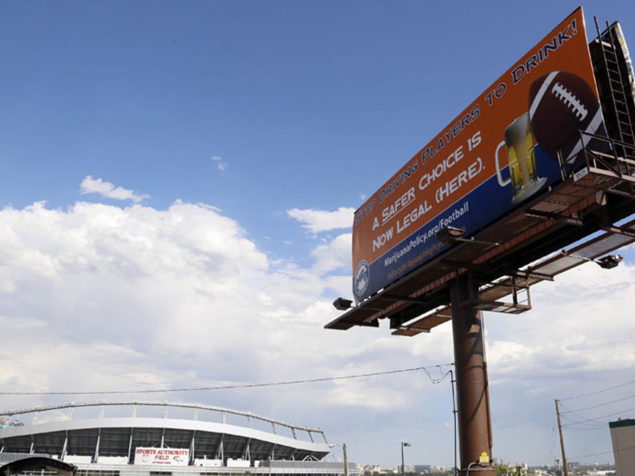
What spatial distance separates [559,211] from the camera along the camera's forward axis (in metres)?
14.4

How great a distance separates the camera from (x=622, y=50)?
47.1 feet

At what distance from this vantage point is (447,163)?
1881 centimetres

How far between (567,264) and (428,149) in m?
6.60

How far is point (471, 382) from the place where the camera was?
17.9 metres

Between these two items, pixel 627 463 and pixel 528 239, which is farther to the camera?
pixel 627 463

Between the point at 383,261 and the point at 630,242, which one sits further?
the point at 383,261

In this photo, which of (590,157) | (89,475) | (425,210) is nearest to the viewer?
(590,157)

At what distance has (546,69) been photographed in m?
14.9

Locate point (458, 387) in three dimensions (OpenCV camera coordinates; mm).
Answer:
(5111, 5396, 18543)

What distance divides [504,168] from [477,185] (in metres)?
1.20

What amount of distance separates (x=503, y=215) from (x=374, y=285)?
320 inches

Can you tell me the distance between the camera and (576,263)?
17.3 metres

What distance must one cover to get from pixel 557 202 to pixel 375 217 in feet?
34.0

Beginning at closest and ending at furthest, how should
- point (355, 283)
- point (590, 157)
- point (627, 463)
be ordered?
point (590, 157) < point (355, 283) < point (627, 463)

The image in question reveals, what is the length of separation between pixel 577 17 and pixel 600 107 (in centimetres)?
295

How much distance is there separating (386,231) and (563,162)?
31.0 feet

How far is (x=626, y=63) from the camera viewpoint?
46.7 ft

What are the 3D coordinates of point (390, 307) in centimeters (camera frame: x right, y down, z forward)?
(332, 316, 2340)

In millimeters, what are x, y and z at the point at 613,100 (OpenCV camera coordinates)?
(7888, -3653, 13667)

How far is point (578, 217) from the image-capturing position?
1455 centimetres

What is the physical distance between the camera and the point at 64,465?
68.0 ft
